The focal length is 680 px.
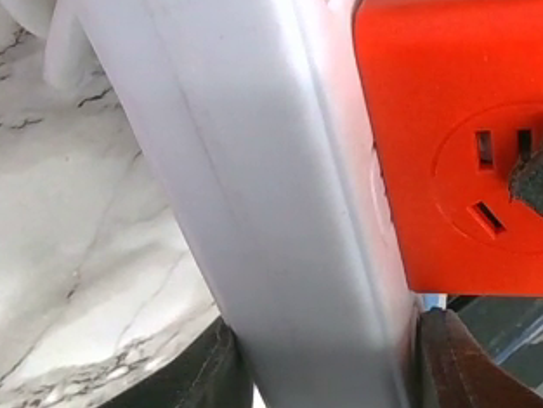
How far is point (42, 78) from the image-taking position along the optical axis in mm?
186

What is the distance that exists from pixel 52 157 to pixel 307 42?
128 millimetres

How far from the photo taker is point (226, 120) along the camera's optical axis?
93 millimetres

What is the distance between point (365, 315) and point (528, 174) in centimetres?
3.5

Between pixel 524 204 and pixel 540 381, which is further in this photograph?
pixel 540 381

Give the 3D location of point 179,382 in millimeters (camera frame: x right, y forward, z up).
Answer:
(-13, 101, -26)

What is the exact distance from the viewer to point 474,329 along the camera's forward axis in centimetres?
35.9

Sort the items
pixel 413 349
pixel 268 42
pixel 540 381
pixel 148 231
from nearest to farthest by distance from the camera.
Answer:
pixel 268 42 < pixel 413 349 < pixel 148 231 < pixel 540 381

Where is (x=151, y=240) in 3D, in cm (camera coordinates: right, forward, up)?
(-3.7, 22.4, -1.2)

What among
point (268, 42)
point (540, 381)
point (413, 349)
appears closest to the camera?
point (268, 42)

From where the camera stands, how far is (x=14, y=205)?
19.6 cm

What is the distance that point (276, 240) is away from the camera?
105mm

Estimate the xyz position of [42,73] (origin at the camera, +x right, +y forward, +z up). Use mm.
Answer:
(-57, 185, 33)

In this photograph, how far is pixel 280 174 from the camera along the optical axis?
0.097m

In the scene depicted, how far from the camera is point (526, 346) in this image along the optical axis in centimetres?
39.4

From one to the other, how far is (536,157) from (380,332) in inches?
1.58

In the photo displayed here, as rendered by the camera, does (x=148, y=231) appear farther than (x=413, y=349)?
Yes

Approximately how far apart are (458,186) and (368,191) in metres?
0.016

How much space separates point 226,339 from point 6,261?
0.104 meters

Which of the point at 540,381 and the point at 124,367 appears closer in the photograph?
the point at 124,367

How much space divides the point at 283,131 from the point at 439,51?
0.025m

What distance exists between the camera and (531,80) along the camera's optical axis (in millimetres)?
94

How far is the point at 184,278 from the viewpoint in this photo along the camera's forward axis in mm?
238
